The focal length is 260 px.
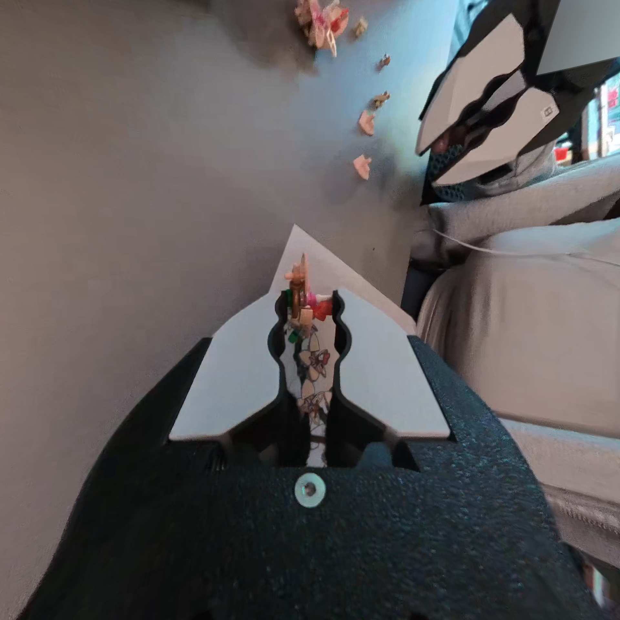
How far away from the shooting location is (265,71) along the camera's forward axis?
0.529ft

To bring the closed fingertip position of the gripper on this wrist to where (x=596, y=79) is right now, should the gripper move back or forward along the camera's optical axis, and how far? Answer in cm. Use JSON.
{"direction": "forward", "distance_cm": 2.3}

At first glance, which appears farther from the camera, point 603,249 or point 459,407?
point 603,249

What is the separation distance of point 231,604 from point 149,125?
16.4 centimetres

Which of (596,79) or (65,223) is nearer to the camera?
(65,223)

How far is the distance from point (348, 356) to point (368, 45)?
29.2cm

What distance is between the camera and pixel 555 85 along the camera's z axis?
6.69 inches

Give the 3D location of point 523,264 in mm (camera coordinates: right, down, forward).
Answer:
(226, -48, 276)

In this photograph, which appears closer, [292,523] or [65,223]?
[292,523]

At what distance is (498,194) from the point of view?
0.326 m

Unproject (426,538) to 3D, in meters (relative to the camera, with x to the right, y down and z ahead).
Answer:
(0.019, 0.038, 0.043)

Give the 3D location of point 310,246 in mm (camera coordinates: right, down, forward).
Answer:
(0, -44, 181)

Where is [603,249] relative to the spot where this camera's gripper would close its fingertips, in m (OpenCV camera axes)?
(0.283, -0.050, 0.107)

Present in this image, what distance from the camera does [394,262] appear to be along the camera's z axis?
249mm

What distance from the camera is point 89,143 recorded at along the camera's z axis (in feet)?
0.346

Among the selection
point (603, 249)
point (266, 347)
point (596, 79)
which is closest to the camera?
point (266, 347)

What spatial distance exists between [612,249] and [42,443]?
16.81 inches

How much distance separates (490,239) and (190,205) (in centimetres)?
34.7

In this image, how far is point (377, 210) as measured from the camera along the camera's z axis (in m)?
0.234

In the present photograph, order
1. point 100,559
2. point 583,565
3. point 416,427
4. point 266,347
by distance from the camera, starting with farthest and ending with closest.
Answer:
point 583,565
point 266,347
point 416,427
point 100,559

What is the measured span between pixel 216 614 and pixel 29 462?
0.337 ft

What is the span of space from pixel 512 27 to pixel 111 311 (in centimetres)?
26.9

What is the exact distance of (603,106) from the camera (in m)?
2.106

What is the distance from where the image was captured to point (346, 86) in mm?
210

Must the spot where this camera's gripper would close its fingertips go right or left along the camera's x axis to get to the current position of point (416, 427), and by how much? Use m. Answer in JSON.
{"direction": "right", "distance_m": 0.027}

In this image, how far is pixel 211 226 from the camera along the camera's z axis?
0.449 ft

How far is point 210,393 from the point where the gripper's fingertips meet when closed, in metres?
0.082
